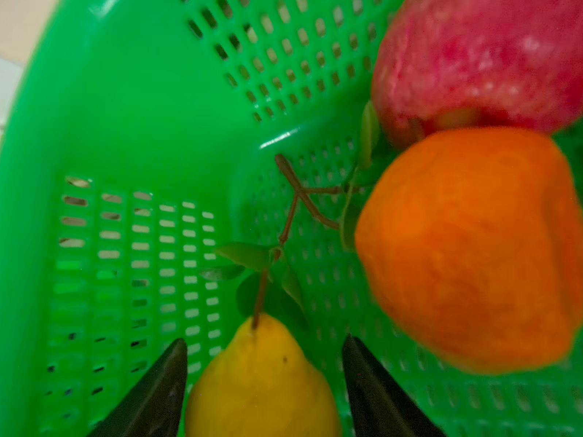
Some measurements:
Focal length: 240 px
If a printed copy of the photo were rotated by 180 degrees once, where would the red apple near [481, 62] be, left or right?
Left

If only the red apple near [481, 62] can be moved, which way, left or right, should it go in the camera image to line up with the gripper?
Left

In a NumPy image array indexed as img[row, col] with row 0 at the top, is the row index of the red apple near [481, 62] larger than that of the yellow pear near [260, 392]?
No

